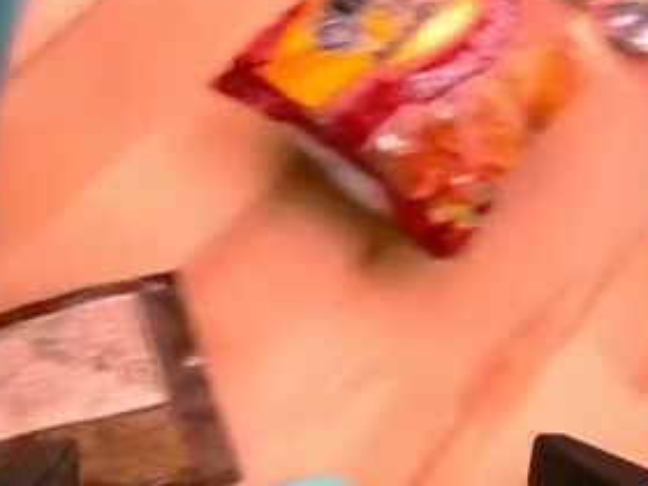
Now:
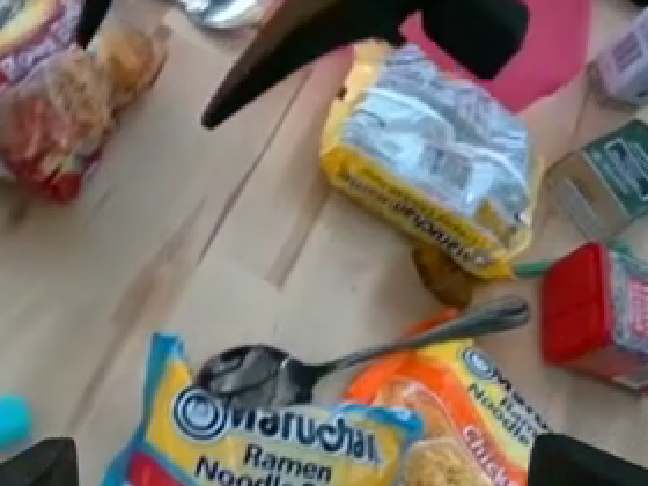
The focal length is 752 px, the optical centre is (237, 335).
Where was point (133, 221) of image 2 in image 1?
[495, 281]
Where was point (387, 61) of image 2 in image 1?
out of view
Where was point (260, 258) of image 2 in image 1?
[629, 353]
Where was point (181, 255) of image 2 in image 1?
[542, 334]
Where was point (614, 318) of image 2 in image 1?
out of view
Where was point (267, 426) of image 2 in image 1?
out of view
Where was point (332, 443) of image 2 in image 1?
out of view
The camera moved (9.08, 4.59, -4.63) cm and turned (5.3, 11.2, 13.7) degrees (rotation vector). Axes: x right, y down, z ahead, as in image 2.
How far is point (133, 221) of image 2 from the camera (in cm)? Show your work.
Match in image 1: (495, 281)
Lens distortion: small
With the camera's turn undone = (495, 281) rotated by (-5.3, -11.2, -13.7) degrees = (329, 311)
Parallax in x = 329 - 133 = 196 px
Pixels from centre = 329 - 237 = 92 px
Depth = (focal length * move right - pixels from centre * move ahead) / parallax = (752 * 9.08 - 92 * (-4.63)) / 196 = (6828.16 - (-425.96)) / 196 = 7254.12 / 196 = 37.0 cm
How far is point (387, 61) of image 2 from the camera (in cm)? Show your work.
Match in image 1: out of view, so can't triangulate
Depth by eye ≈ 43.0 cm
